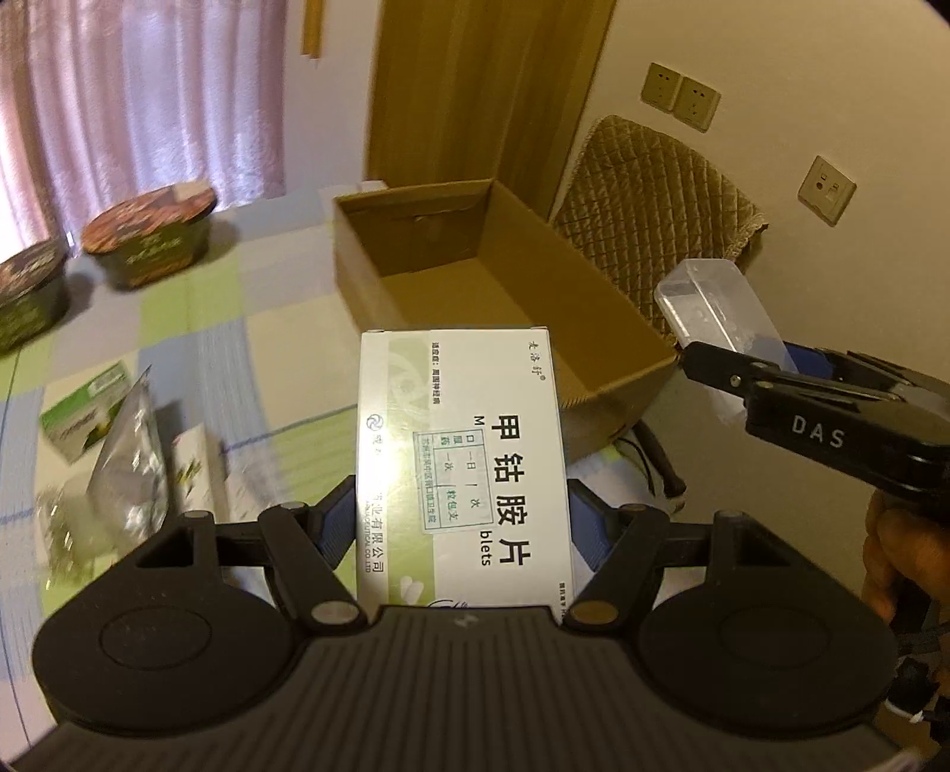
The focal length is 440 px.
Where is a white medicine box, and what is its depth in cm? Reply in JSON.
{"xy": [464, 451], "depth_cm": 14.2}
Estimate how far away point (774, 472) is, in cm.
74.5
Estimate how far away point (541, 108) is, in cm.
81.0
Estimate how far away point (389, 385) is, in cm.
15.0
